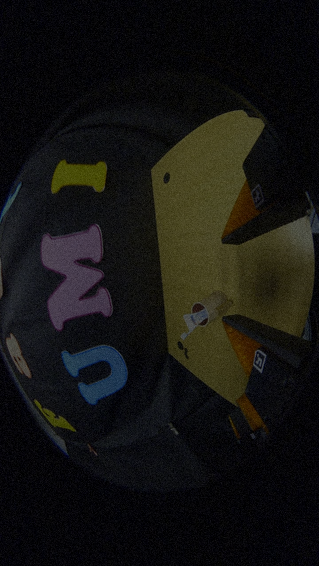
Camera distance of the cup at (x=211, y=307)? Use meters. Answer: 0.365 metres
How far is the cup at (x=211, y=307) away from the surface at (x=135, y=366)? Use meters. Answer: 0.512 metres
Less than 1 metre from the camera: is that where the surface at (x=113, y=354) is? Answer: yes
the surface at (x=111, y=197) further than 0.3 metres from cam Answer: yes
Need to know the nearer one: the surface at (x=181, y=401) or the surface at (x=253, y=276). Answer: the surface at (x=253, y=276)
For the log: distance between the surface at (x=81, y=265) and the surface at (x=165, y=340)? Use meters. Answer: 0.625 metres
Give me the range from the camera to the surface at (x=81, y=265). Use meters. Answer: 0.417 metres
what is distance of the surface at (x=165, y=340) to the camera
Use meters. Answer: 0.775 metres
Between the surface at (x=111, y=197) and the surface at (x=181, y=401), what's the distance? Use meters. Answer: 1.247 metres
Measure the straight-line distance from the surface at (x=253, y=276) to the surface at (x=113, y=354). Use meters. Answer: 0.636 metres
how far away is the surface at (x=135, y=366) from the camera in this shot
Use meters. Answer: 0.598 metres
